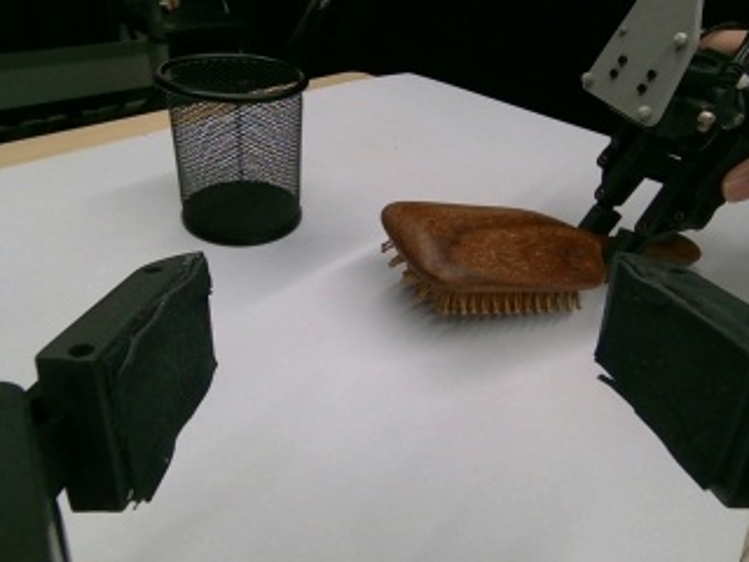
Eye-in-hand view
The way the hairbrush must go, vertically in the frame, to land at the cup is up.
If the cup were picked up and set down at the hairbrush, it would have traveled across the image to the right.
